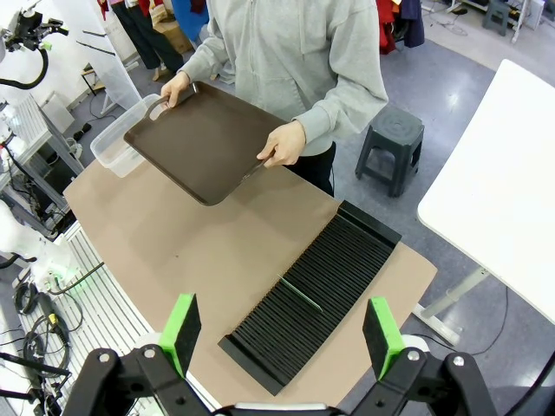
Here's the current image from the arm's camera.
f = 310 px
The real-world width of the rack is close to 17.7cm.
